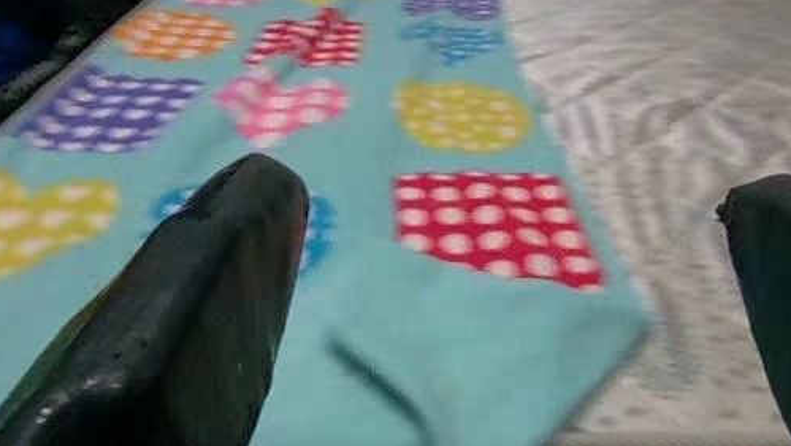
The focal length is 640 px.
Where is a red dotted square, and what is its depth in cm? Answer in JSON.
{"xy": [501, 224], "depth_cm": 47.3}
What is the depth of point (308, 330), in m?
0.359
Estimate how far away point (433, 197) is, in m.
0.495
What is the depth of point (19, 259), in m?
0.398
